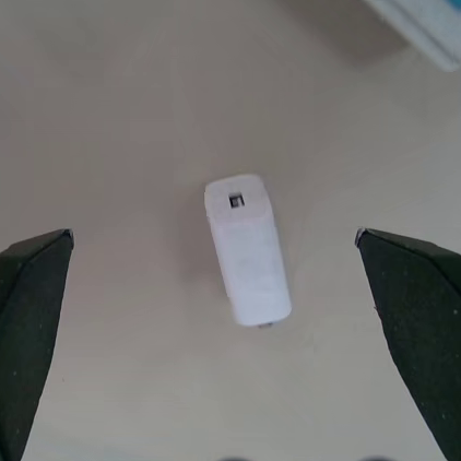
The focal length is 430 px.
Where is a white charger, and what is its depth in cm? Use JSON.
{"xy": [248, 250], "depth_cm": 14.0}
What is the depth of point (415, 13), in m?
0.103
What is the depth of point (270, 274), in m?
0.143
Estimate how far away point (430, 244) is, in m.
0.085
